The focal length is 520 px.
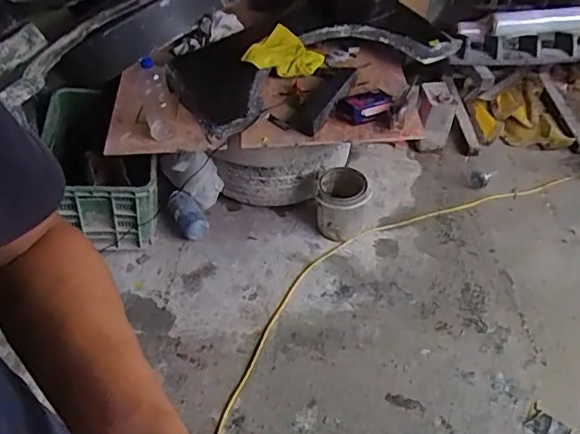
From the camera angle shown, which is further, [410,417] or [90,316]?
[410,417]

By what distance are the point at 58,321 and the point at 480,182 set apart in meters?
1.924

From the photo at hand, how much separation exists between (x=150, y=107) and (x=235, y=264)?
0.598 m

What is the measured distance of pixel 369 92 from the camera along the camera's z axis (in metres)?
1.696

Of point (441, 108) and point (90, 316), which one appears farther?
point (441, 108)

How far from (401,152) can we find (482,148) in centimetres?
33.5

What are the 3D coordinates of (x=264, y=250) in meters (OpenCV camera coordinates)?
(-0.091, 0.121, 1.840)

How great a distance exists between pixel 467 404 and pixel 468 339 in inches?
8.19

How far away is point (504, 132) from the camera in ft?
7.049

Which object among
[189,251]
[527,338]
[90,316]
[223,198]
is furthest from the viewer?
[223,198]

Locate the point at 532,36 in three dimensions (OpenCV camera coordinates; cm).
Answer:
(100.1, -74.4, 212.6)

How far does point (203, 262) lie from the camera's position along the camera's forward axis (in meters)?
1.787

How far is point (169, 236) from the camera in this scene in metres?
1.817

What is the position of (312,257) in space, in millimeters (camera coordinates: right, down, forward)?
(77, 141, 1808)

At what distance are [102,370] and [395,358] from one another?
4.361 feet

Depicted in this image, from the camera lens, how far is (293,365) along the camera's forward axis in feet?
5.015

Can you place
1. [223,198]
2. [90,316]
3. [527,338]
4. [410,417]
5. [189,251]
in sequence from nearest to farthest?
[90,316] < [410,417] < [527,338] < [189,251] < [223,198]

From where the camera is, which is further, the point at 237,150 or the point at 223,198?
the point at 223,198

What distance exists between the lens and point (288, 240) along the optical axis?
1865mm

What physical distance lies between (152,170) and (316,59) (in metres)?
0.709

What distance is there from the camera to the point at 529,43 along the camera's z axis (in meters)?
2.173

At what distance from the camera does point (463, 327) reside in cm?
160.4

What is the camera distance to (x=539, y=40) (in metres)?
2.106
